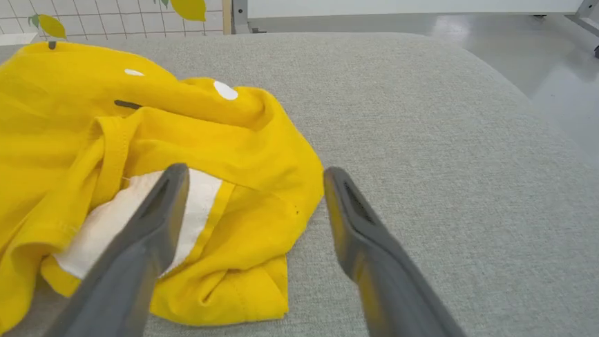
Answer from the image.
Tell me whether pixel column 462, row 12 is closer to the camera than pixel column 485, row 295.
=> No
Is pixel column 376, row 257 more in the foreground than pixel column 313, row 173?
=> Yes
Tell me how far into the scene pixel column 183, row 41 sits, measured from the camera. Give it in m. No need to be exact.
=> Roughly 0.33 meters
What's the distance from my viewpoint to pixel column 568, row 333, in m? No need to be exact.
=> Roughly 0.20 meters
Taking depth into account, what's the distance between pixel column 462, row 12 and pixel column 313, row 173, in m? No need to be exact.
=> Roughly 1.16 meters
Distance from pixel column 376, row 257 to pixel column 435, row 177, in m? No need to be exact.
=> Roughly 0.19 meters
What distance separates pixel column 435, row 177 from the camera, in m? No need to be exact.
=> Roughly 0.26 meters
